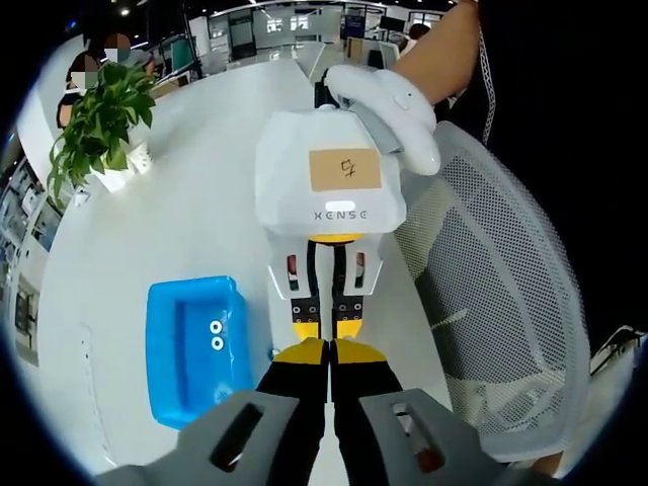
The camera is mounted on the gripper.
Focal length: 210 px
(1) Of the point at [403, 137] and the point at [460, 403], which has the smaller depth?
Solution: the point at [403, 137]
(2) Where in the image do you see the tan sticker, and how far from the camera (in cm)?
Solution: [344, 168], 7.3 cm
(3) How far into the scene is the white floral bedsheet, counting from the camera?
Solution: not in the image
